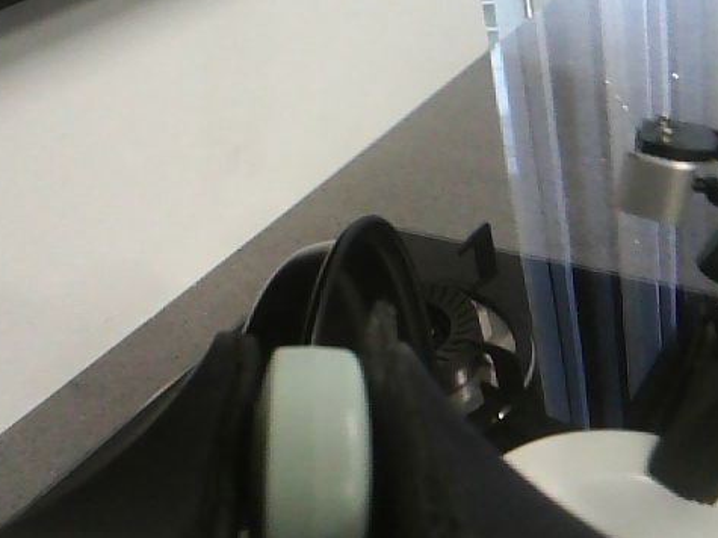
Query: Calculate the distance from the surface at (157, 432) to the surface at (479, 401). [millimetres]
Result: approx. 432 mm
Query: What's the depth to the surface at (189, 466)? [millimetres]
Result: approx. 79 mm
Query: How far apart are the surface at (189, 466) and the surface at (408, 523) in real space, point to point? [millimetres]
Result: approx. 24 mm
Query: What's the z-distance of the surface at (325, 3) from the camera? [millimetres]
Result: approx. 793 mm
